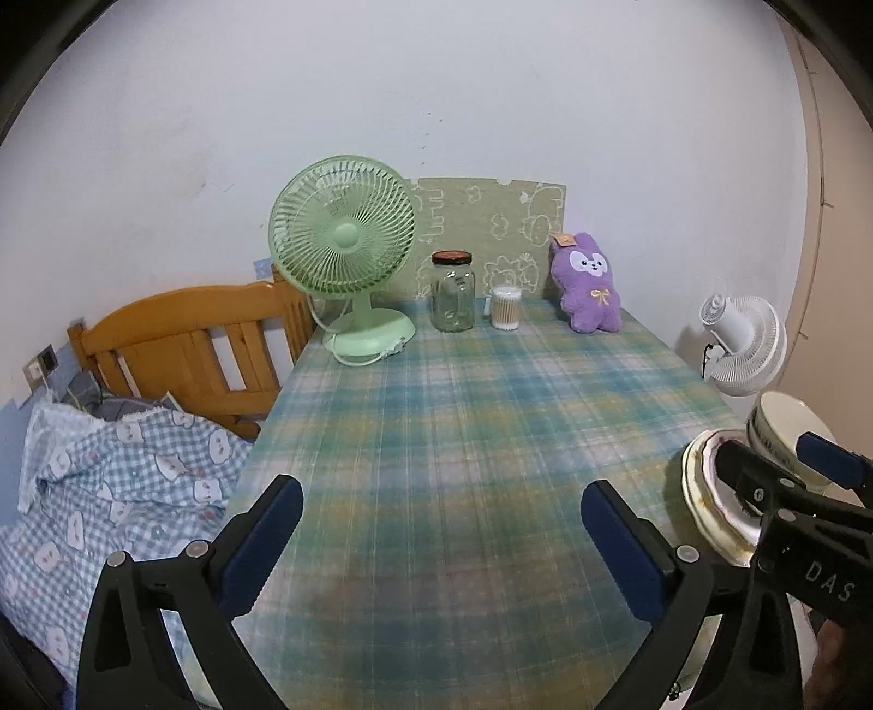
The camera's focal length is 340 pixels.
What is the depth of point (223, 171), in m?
0.488
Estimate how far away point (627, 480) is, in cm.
32.5
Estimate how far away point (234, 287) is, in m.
0.623
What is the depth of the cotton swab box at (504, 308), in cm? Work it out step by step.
Real size: about 8.4 cm
Edge pixels: (503, 330), (506, 285)
Size in the image = sqrt((506 - 503)^2 + (330 - 285)^2) = 45 px
Distance from the camera = focal length * real size / size in the image = 340 * 8.4 / 45 = 63.5 cm
